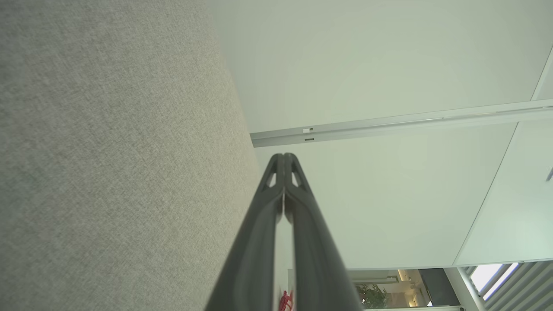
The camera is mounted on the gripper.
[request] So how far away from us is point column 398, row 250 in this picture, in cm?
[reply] 110.2 cm
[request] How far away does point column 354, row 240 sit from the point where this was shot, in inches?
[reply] 43.2 in
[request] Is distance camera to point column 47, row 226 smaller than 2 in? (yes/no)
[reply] No
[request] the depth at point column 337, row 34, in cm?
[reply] 59.7 cm
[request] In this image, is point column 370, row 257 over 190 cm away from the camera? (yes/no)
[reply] No
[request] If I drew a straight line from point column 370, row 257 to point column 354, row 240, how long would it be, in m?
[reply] 0.186 m
